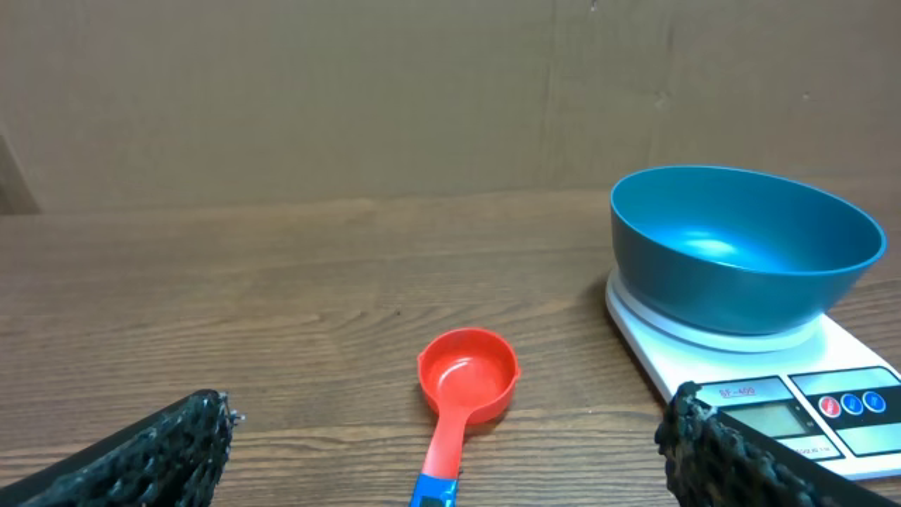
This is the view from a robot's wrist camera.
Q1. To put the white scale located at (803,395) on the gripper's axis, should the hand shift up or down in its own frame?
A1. It's down.

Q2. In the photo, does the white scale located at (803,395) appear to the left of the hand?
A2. no

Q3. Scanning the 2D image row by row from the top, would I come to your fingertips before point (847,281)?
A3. No.

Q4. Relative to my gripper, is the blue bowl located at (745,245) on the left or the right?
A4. For the blue bowl located at (745,245), it's right.

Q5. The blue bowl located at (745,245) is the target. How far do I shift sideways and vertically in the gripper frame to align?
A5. It's 247 mm to the right and 89 mm down.

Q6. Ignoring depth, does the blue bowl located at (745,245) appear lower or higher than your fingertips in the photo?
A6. The blue bowl located at (745,245) is higher in the photo.

